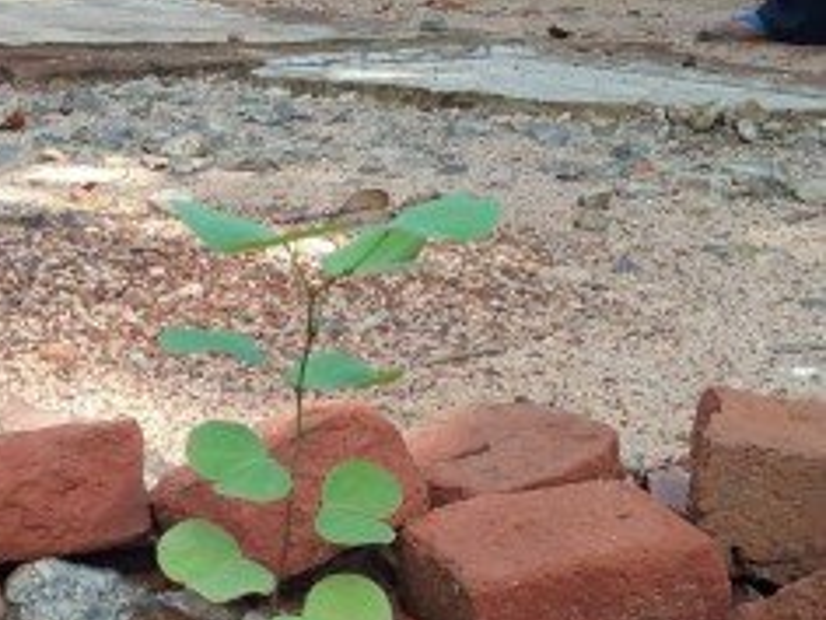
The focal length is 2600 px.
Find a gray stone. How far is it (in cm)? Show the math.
Pixel: (71, 604)
Opposite edges: (5, 597), (134, 607)
Size in pixels = sqrt((134 - 5)^2 + (607 - 597)^2) = 129 px
True size: about 7.0 cm
Depth = focal length * true size / size in pixels = 2600 * 7.0 / 129 = 141.1 cm
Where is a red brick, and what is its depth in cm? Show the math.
Pixel: (561, 583)
Opposite edges: (404, 579), (729, 590)
Size in pixels = sqrt((729 - 404)^2 + (590 - 579)^2) = 325 px
True size: about 17.2 cm
Depth = focal length * true size / size in pixels = 2600 * 17.2 / 325 = 137.6 cm
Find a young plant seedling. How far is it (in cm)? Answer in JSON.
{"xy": [271, 481], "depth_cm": 115.3}
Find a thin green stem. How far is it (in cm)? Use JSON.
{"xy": [281, 569], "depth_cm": 121.4}
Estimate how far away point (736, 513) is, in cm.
143.9
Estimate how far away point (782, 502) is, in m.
1.432
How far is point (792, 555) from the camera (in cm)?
144.0
